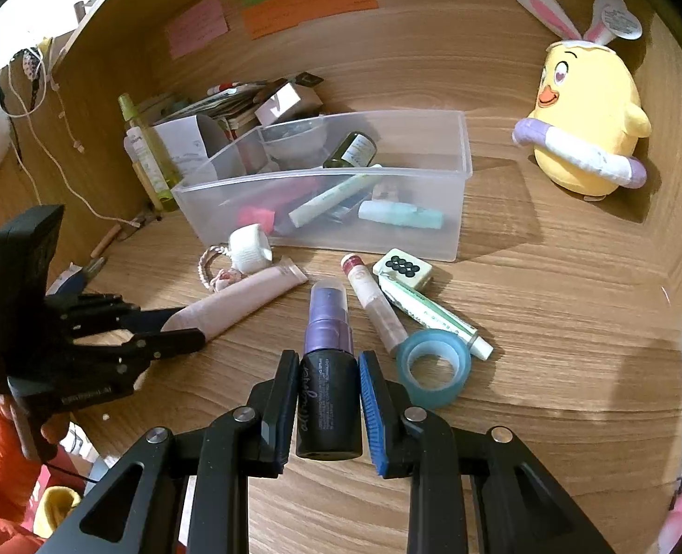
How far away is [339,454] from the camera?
0.088 meters

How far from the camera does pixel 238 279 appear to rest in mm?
227

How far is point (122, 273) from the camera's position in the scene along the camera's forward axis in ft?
1.013

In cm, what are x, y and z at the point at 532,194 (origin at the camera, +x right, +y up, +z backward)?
(20.2, 8.9, -24.4)

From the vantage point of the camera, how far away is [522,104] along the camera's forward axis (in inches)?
10.97

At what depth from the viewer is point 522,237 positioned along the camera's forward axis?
205mm

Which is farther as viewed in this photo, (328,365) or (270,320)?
(270,320)

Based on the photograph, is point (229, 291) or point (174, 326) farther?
point (229, 291)

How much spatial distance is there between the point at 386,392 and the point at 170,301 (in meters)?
0.232

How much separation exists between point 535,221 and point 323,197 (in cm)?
19.1

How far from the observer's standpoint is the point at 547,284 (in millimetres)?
167

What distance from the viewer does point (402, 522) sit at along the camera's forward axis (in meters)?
0.093

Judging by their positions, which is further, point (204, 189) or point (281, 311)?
point (204, 189)

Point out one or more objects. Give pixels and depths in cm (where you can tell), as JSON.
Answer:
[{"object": "white-green tube", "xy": [427, 316], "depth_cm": 15.5}, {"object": "clear plastic bin", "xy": [321, 176]}, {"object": "white cap", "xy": [249, 248], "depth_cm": 21.3}, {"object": "slim red-capped tube", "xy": [374, 296], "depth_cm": 17.6}, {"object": "dotted tile", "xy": [403, 266], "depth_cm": 18.6}, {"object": "yellow chick plush", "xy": [585, 120]}]

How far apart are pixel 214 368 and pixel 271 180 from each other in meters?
0.140

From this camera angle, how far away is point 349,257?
0.672 feet

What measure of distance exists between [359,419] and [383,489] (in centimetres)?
4.8

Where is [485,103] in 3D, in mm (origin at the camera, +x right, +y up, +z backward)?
(200, 237, -304)
